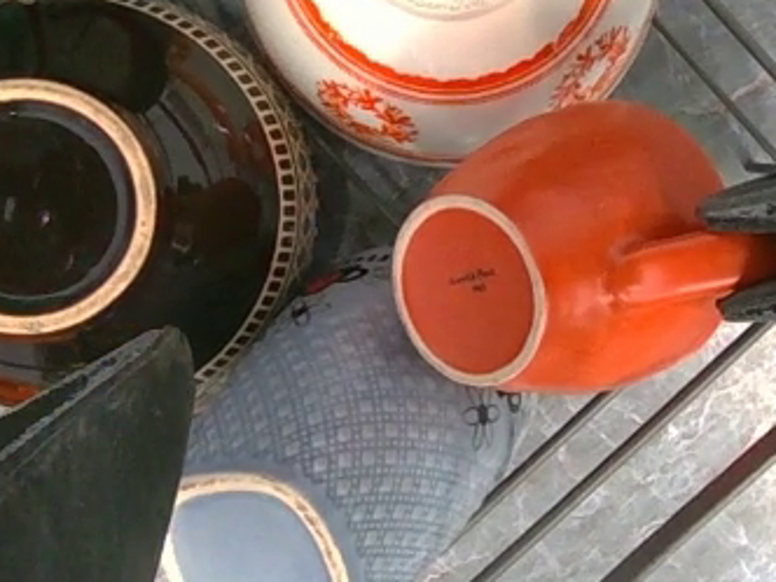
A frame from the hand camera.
* **the orange cup @ <566, 272> - width:** 69 millimeters.
